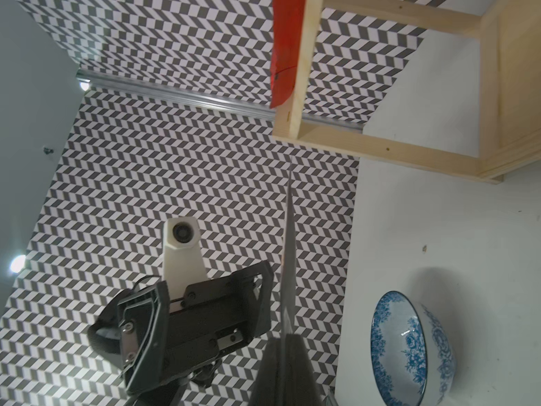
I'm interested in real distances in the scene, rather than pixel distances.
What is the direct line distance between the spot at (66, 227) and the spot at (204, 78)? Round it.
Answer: 59 cm.
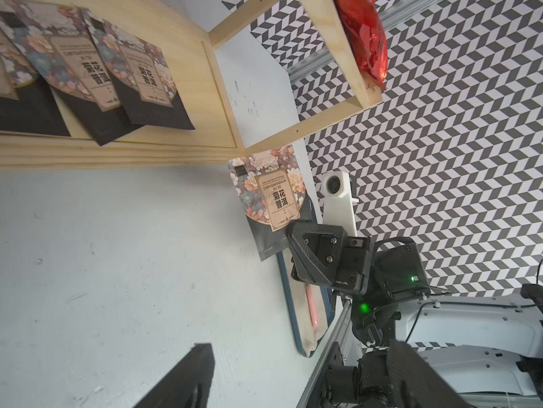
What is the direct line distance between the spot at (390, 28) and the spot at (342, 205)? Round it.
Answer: 63 cm.
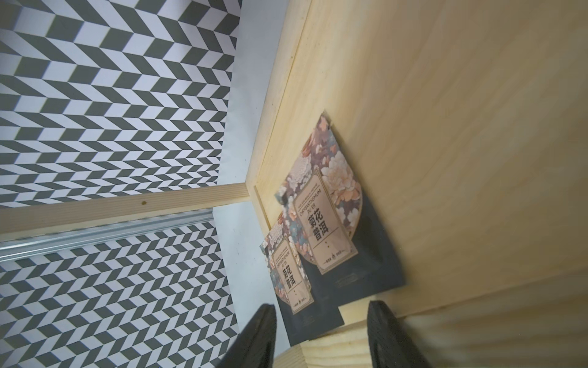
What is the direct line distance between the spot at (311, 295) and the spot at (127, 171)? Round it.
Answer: 49 cm.
